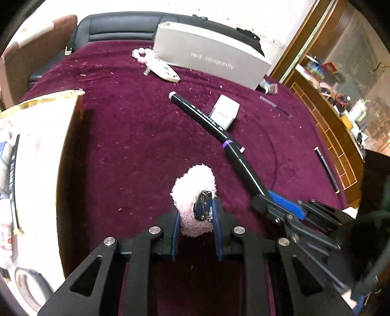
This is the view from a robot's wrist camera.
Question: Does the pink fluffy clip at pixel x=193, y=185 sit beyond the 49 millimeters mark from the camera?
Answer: yes

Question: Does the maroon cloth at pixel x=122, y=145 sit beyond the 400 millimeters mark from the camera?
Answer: no

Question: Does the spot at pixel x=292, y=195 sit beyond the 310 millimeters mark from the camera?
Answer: no

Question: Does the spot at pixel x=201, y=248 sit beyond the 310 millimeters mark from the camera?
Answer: no

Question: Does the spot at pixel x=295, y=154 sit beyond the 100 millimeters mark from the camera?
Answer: yes

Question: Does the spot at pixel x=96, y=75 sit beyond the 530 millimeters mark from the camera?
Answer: no

